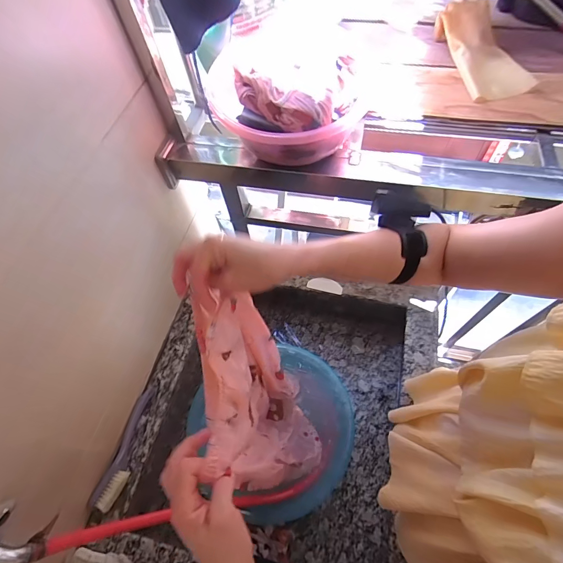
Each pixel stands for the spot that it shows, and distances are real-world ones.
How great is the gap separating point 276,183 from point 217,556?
0.558 metres

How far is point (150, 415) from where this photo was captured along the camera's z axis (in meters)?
0.694

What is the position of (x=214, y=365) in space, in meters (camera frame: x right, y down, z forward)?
(-0.076, 0.097, 0.383)

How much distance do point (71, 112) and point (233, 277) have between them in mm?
422

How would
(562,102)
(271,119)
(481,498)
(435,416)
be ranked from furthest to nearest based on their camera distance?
(562,102), (271,119), (435,416), (481,498)

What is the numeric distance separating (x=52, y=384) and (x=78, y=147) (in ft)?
1.275

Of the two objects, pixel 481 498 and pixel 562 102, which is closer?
pixel 481 498

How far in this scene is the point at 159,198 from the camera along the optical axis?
692mm

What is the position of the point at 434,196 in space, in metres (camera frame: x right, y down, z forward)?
(0.262, -0.144, 0.571)

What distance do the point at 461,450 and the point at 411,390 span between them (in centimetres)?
27.0

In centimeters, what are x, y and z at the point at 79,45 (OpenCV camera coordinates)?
(-28.1, -32.9, 48.7)

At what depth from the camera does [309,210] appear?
0.848m

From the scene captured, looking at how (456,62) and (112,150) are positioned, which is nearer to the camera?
(112,150)

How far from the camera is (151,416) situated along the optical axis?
27.30 inches

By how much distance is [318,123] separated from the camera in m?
0.506

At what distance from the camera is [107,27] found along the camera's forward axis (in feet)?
1.597

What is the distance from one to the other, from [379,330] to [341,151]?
0.503 meters

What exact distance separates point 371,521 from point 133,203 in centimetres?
82.3

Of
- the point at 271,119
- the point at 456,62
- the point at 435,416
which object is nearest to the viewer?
the point at 435,416

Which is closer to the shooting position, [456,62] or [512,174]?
[512,174]

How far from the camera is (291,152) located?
0.561m

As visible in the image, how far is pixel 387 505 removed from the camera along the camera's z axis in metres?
0.501

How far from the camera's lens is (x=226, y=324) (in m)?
0.413
